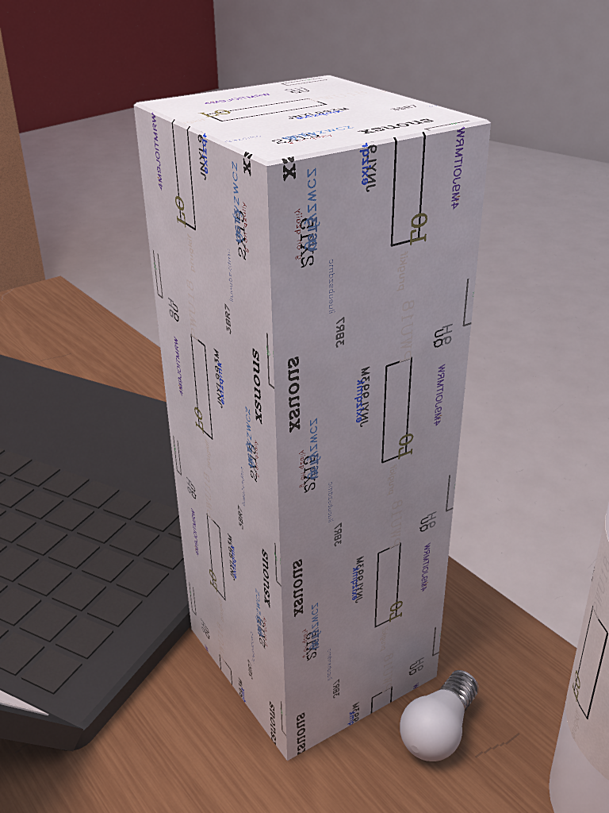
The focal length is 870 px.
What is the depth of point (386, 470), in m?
0.27
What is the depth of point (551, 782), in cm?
29.6
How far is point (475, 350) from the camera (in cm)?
202.0
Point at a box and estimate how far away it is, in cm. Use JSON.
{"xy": [314, 380], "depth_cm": 23.6}
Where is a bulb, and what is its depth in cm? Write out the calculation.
Location: (438, 718)
Edge pixels: (410, 703), (461, 722)
Span in pixels = sqrt((461 - 410)^2 + (722 - 703)^2) = 54 px
Actual span: about 1.9 cm
Depth = focal length * actual span / span in pixels = 870 * 1.9 / 54 = 30.6 cm
